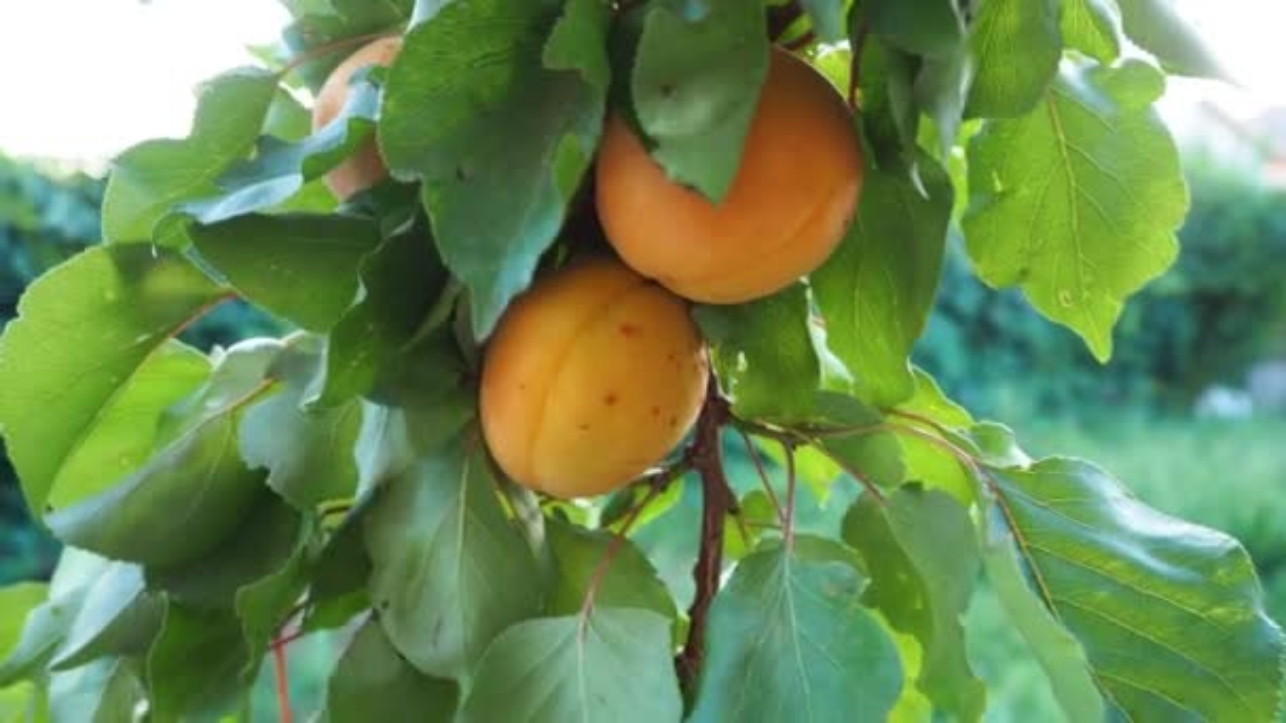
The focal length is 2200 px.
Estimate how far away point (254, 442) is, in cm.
47.0
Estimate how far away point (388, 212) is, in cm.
43.1
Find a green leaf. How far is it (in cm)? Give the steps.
Pixel: (1077, 197)
Edges: (1054, 320), (1107, 68)
Apparent span = sqrt((1107 - 1054)**2 + (320 - 68)**2) = 258 px
Actual span ~ 5.6 cm
Distance from the camera = focal length * actual span / apparent span = 2200 * 5.6 / 258 = 47.8 cm
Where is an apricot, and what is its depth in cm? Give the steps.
Pixel: (758, 199)
Edges: (620, 254), (857, 140)
Apparent span = sqrt((857 - 620)**2 + (254 - 140)**2) = 263 px
Actual span ~ 4.7 cm
Distance from the camera = focal length * actual span / apparent span = 2200 * 4.7 / 263 = 39.3 cm
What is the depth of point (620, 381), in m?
0.420
